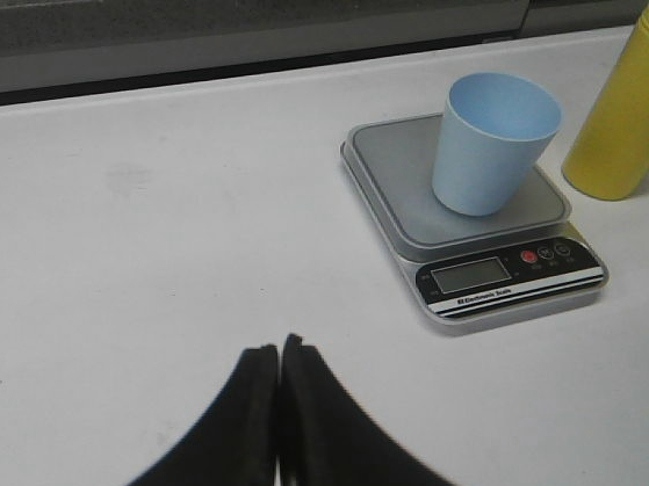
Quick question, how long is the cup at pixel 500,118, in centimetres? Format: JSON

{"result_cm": 10.0}

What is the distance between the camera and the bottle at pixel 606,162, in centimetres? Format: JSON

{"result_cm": 47.7}

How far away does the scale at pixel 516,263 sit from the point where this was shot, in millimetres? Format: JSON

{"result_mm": 424}

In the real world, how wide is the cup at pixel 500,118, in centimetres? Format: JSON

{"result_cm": 6.5}

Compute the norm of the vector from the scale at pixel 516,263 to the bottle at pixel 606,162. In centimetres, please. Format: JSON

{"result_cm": 13.8}

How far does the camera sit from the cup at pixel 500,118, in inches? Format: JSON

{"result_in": 16.5}

